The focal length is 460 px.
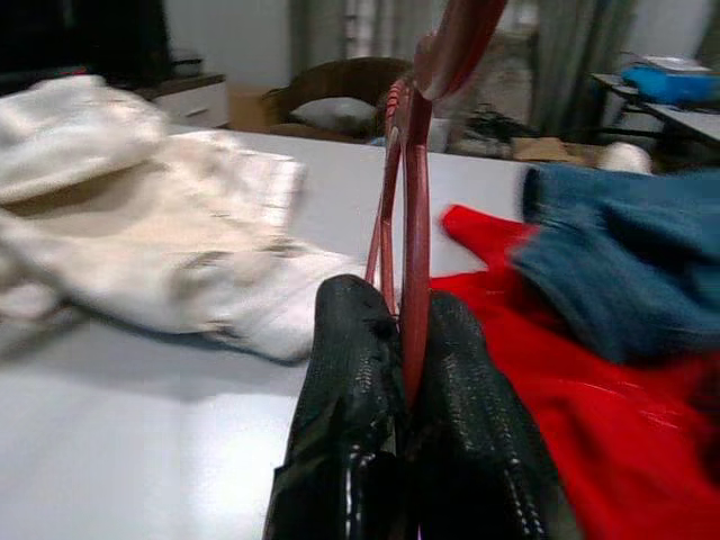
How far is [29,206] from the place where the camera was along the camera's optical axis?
0.316 metres

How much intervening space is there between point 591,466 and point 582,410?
22 mm

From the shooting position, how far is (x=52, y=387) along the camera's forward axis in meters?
0.256

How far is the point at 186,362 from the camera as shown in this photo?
0.913 ft

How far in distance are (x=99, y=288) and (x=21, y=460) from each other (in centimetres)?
9.4

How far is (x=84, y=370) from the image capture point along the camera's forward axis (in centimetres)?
26.8

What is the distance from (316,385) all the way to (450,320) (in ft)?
0.082

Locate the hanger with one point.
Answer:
(411, 243)

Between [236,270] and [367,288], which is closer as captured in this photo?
[367,288]

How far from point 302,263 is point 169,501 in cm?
14.4

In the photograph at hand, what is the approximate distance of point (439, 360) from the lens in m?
0.067

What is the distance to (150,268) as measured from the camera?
0.270m

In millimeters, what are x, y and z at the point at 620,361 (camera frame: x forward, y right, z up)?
(231, 133, -48)

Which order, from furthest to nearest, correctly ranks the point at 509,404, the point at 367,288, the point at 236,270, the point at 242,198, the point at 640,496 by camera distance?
the point at 242,198, the point at 236,270, the point at 640,496, the point at 367,288, the point at 509,404

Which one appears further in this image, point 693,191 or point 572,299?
point 693,191

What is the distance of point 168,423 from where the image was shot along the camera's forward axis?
238 mm

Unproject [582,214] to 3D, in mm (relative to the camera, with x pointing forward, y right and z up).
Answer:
(236, 116, 28)

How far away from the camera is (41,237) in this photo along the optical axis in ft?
0.919
